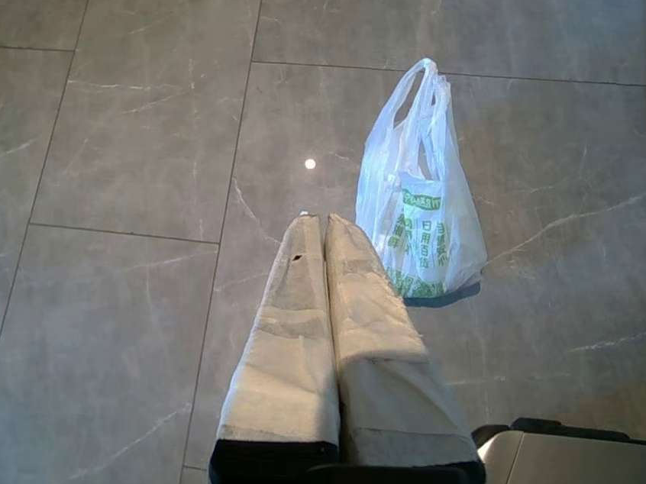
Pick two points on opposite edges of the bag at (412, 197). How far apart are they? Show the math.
Real span: about 33.6 cm
Endpoints: (390, 97), (434, 297)
Span in the image = sqrt((434 - 390)^2 + (297 - 97)^2) = 205 px
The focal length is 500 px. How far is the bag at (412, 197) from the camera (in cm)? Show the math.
Depth = focal length * real span / span in the image = 500 * 33.6 / 205 = 82.0 cm
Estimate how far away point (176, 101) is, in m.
1.04
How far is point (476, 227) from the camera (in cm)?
78.4
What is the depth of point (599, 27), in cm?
99.2
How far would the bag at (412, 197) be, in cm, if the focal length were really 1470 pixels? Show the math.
Depth = focal length * real span / span in the image = 1470 * 33.6 / 205 = 240.9 cm
